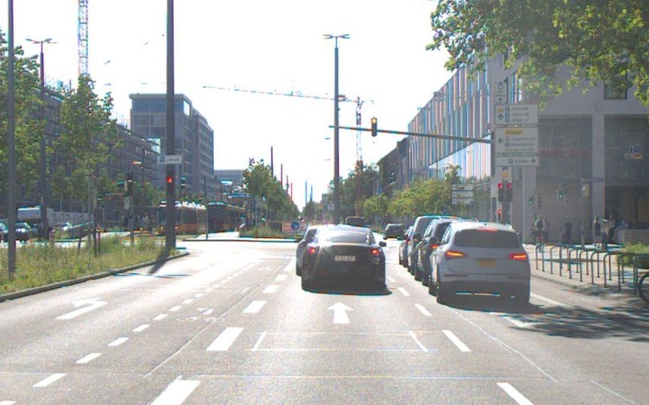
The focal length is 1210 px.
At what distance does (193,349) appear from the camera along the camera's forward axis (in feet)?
49.4

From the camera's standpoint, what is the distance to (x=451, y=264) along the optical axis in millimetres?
24288

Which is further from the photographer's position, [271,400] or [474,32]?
[474,32]

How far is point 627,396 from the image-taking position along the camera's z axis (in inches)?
437

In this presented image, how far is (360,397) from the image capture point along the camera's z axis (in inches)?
421

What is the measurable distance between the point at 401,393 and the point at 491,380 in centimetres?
141

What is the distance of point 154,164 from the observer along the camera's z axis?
2186 inches

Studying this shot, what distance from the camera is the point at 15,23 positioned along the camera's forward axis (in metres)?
26.1

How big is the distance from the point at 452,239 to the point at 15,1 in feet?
34.4

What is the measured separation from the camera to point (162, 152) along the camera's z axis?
55.5 metres

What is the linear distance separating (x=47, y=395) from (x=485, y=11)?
23.4 meters

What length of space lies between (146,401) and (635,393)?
15.0 feet

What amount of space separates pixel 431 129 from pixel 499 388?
44.8 metres

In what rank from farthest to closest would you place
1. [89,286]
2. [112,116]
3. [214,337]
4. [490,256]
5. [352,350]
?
[112,116], [89,286], [490,256], [214,337], [352,350]

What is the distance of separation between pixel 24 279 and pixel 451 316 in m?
9.64

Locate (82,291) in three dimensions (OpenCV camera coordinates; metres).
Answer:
(-5.19, 1.81, 26.08)

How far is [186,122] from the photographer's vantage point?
55.5 m

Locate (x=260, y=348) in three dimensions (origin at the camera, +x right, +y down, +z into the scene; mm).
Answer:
(-804, 1746, 15121)

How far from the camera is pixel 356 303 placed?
2352cm

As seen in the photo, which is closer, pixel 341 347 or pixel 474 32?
pixel 341 347

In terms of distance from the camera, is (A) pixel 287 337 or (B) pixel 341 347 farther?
(A) pixel 287 337

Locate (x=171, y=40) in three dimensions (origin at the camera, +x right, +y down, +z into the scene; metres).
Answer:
(-7.01, -7.07, 55.68)

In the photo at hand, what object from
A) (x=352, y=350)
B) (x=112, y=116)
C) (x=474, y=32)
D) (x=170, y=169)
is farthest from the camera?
(x=170, y=169)
